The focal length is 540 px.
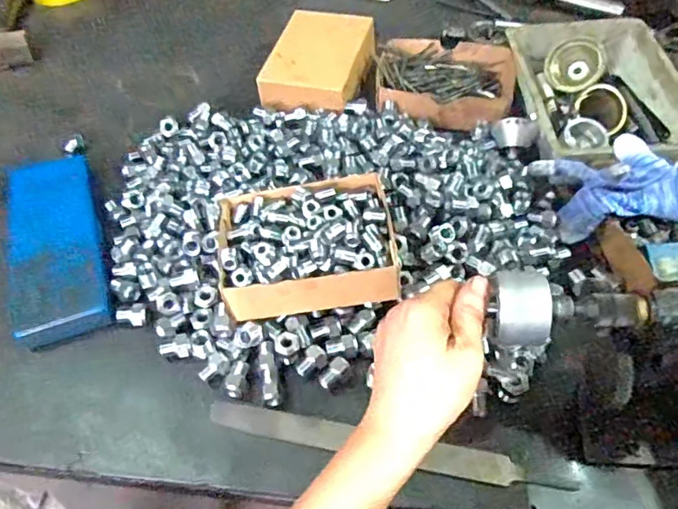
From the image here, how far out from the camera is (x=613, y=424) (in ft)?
1.51

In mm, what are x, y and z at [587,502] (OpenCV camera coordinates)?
(194, 194, 435)

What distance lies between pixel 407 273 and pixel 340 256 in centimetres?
9.8

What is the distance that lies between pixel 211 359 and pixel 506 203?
0.35m

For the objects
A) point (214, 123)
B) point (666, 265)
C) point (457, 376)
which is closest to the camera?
point (457, 376)

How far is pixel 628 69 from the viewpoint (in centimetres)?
72.6

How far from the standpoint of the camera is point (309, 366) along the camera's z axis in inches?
19.03

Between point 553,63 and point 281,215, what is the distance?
0.46m

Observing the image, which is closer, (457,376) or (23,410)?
(457,376)

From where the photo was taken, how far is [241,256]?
49.1 centimetres

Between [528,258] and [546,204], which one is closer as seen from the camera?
[528,258]

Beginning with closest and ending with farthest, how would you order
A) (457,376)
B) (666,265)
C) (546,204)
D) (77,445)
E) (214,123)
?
(457,376)
(77,445)
(666,265)
(546,204)
(214,123)

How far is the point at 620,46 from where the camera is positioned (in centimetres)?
73.4

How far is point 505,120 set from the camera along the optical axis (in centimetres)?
65.7

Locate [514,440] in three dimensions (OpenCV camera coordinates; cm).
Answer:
(14.4, 15.4, 45.5)

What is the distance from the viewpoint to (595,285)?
53.8 centimetres

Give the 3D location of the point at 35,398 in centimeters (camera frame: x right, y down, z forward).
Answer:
(-27.9, 13.2, 48.4)

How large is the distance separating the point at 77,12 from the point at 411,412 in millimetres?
962

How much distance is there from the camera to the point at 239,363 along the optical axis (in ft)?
1.60

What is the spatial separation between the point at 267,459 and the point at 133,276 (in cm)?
23.0

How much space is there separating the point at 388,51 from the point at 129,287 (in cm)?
46.6

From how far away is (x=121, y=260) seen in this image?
0.56 metres

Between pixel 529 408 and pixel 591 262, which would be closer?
pixel 529 408
